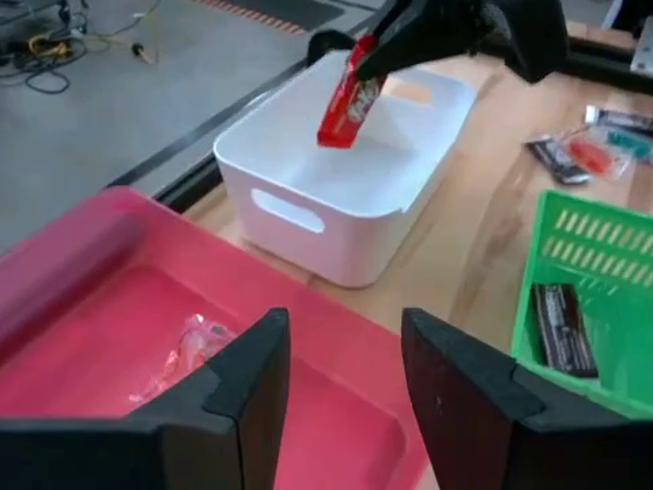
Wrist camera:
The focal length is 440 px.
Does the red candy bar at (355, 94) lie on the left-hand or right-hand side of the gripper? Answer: right
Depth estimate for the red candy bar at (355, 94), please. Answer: 321 mm
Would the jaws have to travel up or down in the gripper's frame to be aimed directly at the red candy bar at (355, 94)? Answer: up
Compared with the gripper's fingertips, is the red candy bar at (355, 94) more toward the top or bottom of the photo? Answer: top
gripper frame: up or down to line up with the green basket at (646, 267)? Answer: down
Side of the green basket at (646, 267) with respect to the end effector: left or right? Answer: right
